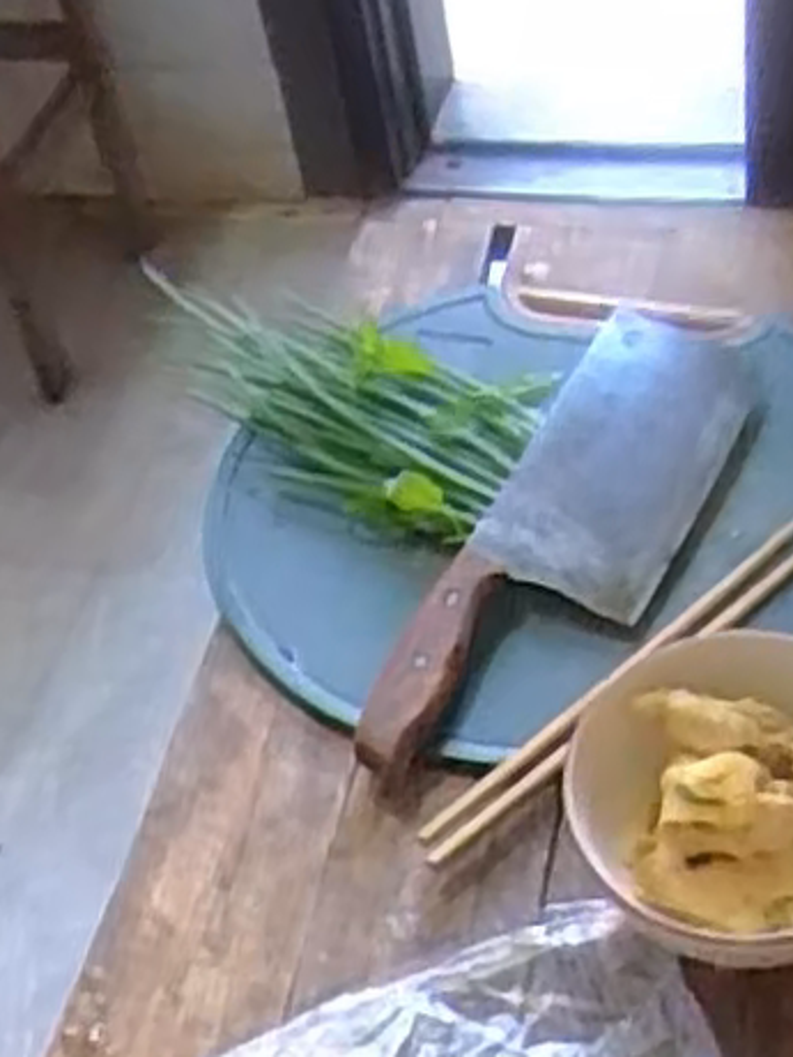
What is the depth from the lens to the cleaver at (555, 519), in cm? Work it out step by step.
Edge pixels: (687, 329), (394, 786)
Real span across the line of sight: about 26.3 cm
Span in the image = sqrt((687 - 394)^2 + (786 - 329)^2) = 543 px
Focal length: about 1580 px
Distance = focal length * real span / span in the image = 1580 * 26.3 / 543 = 76.5 cm
